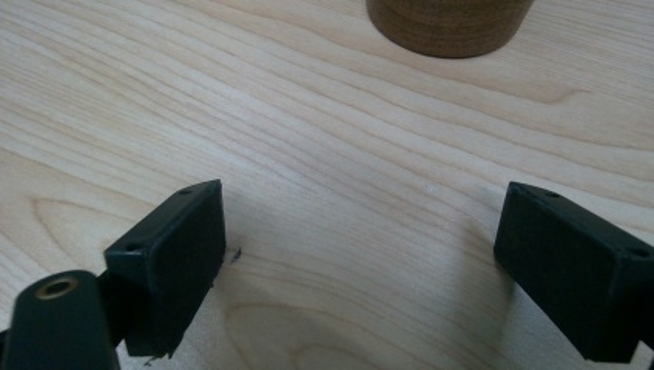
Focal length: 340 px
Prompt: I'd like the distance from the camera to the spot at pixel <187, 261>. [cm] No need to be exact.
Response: 7 cm.

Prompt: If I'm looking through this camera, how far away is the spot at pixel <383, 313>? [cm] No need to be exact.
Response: 9 cm.

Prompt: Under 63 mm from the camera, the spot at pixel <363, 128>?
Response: No.

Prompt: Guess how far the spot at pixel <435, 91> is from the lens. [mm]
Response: 129 mm.

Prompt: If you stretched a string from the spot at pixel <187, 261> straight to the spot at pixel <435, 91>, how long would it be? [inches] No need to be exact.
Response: 4 in.

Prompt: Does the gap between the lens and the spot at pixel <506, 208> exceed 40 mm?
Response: Yes.

